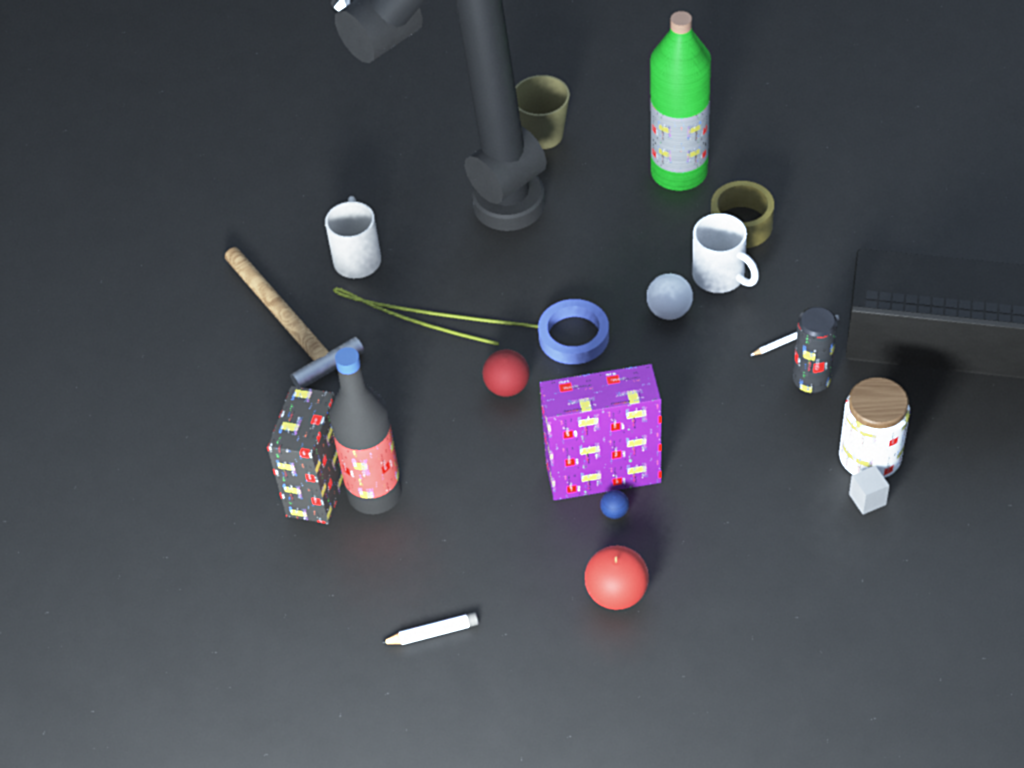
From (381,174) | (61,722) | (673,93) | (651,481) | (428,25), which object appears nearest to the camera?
(61,722)

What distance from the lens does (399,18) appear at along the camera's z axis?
266.7 cm

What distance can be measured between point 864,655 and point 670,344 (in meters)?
0.566

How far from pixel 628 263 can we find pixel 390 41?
49.8 centimetres

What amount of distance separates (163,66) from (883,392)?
4.511 feet

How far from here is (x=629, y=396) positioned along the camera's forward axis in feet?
8.193

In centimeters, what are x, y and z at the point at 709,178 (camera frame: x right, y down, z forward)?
(30.7, -31.9, 298.4)

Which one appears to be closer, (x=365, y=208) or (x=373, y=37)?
(x=373, y=37)

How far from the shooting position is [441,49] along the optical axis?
3.199 m

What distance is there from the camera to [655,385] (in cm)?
250.5

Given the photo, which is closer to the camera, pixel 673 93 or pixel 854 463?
pixel 854 463

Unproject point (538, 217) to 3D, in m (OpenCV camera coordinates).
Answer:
(0.041, -0.255, 2.948)

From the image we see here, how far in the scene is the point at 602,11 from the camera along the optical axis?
10.603ft

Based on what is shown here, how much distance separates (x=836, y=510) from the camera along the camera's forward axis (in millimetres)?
2597

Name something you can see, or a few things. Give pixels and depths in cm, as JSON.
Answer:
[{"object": "ball", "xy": [614, 504], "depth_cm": 258.2}, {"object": "mug", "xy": [721, 254], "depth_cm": 277.4}]

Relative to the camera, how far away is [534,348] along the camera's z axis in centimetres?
279.9

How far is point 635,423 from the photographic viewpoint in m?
2.523

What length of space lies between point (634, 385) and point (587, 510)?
0.697 ft
